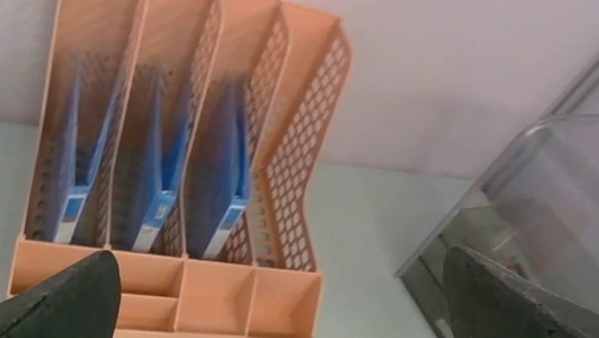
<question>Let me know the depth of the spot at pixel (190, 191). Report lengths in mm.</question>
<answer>Close to 680 mm.</answer>
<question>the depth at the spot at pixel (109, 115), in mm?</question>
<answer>It's roughly 569 mm from the lens.</answer>
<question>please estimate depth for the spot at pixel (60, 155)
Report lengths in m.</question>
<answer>Somewhere near 0.554 m.</answer>
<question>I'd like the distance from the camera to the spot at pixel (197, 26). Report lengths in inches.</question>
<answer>About 26.6 in from the camera.</answer>
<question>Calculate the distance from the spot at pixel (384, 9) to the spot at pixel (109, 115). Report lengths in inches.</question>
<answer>About 15.9 in, straight-line.</answer>
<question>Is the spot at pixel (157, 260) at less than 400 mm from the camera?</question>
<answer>no</answer>
